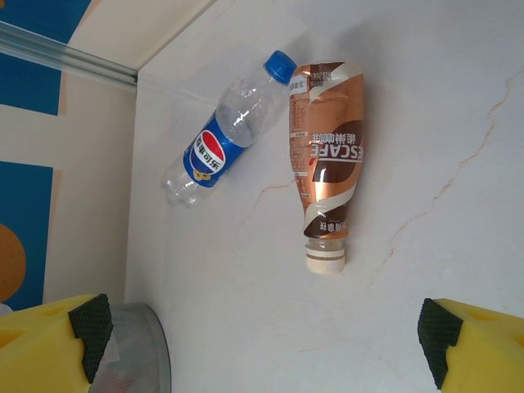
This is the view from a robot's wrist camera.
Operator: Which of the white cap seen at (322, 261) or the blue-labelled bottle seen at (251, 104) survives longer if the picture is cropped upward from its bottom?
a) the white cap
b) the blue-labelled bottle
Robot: b
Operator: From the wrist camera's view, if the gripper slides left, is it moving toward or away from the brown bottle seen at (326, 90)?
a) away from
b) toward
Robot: a
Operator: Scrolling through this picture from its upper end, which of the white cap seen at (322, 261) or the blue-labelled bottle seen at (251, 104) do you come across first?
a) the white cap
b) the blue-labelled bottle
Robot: b
